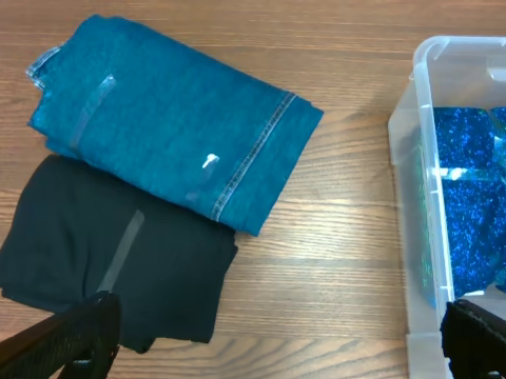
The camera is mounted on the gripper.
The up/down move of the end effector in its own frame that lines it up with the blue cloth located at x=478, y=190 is 92mm down.
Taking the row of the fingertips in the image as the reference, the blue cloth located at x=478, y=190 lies above it.
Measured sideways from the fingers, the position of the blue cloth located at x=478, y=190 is 211mm to the right.
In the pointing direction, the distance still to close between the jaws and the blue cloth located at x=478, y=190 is 265mm.
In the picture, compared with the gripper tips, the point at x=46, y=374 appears lower.
